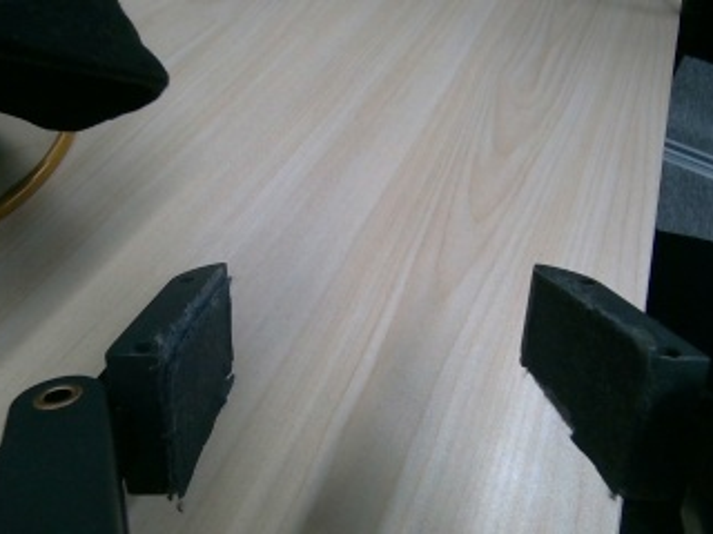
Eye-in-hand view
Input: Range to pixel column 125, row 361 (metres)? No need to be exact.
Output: The camera is 0.07 m from pixel column 125, row 361.
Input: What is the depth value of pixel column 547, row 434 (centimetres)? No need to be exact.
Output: Around 15 cm.
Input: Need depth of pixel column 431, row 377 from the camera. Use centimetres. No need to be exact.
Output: Approximately 16 cm.
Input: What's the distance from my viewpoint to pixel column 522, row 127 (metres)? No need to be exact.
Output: Maybe 0.23 m.
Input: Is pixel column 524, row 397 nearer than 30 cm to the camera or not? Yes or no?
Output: yes
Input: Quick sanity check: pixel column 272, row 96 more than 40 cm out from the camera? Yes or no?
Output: no
